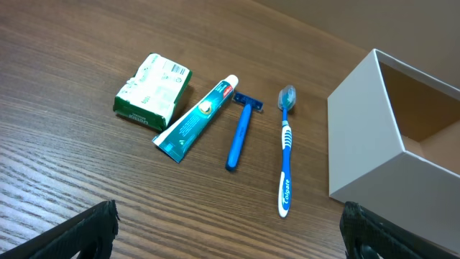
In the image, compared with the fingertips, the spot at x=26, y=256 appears lower.
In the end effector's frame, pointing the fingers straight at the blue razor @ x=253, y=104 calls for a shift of 3 centimeters right and 3 centimeters down.
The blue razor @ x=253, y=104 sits 23 centimeters from the gripper's fingertips.
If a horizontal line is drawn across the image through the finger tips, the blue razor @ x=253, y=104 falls above it.
